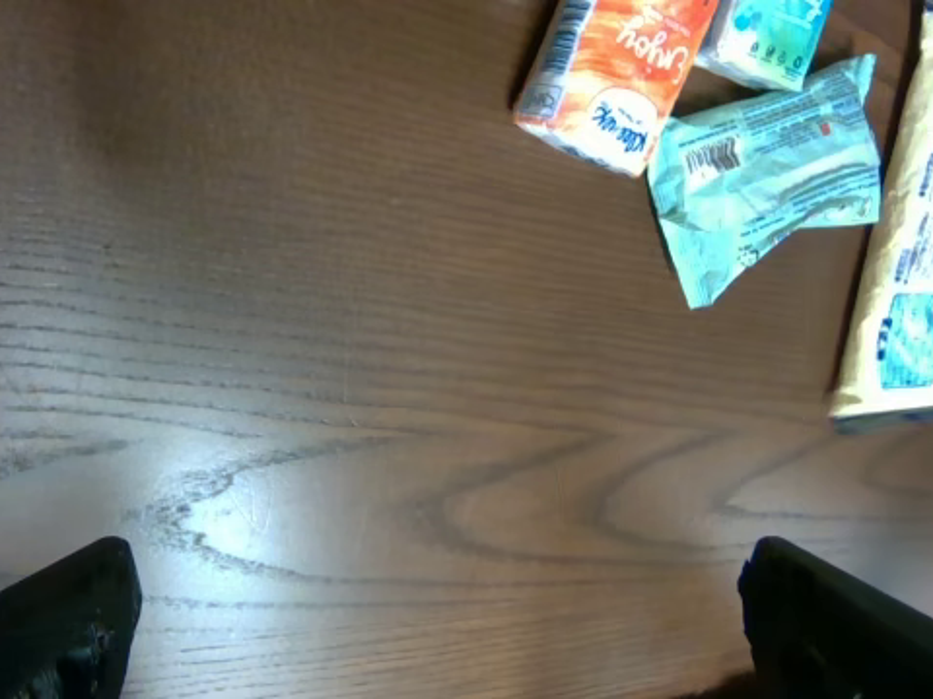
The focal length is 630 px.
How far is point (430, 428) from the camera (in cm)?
27.8
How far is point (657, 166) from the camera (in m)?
0.256
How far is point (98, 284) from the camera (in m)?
0.208
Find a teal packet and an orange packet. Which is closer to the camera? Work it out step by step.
Teal packet: pixel (764, 167), depth ≈ 26.4 cm
Orange packet: pixel (613, 65), depth ≈ 21.9 cm
Compare the depths: 21.9 < 26.4
Answer: orange packet
